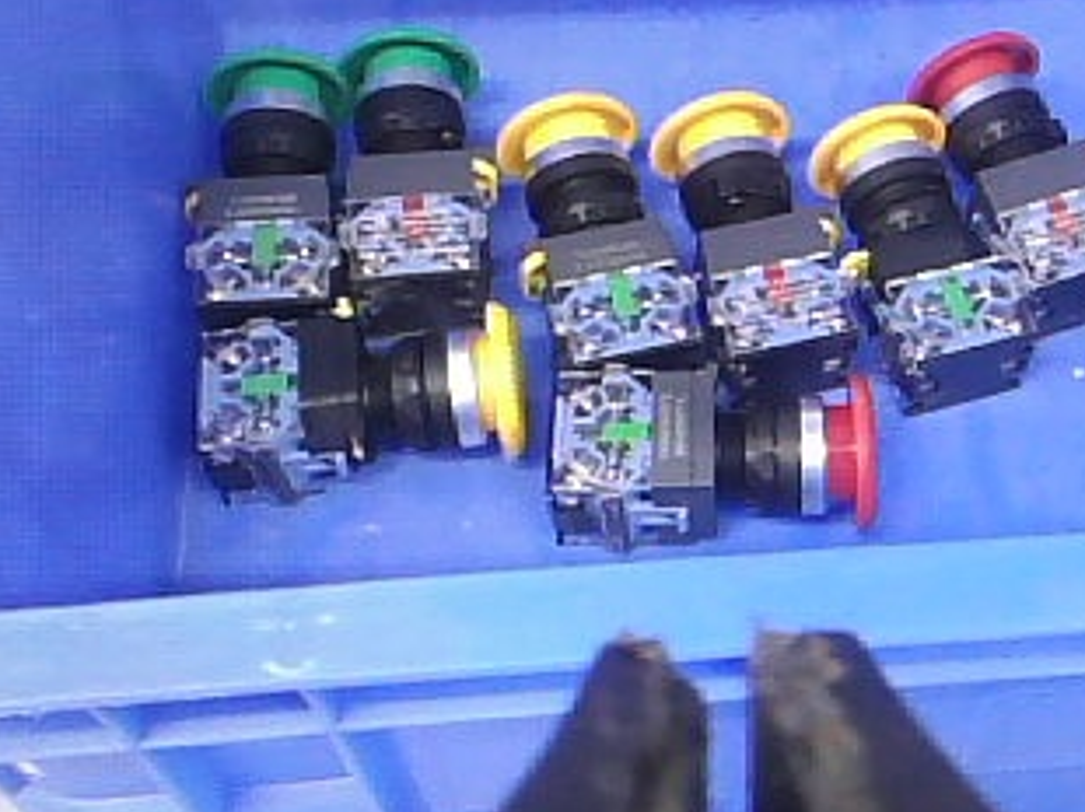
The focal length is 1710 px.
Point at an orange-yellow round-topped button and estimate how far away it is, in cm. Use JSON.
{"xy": [894, 124], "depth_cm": 44.6}
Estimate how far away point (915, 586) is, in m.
0.238
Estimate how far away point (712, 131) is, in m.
0.446
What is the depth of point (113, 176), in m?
0.385
